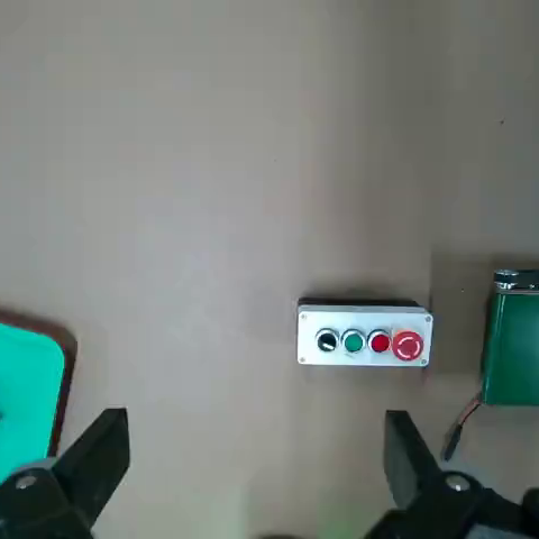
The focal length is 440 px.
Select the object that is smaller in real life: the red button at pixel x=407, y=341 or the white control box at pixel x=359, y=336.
the red button
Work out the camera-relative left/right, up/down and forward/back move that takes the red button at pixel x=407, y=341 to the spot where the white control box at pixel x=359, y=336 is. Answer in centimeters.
left by 5.7 centimetres, up by 0.6 centimetres, forward by 0.7 centimetres
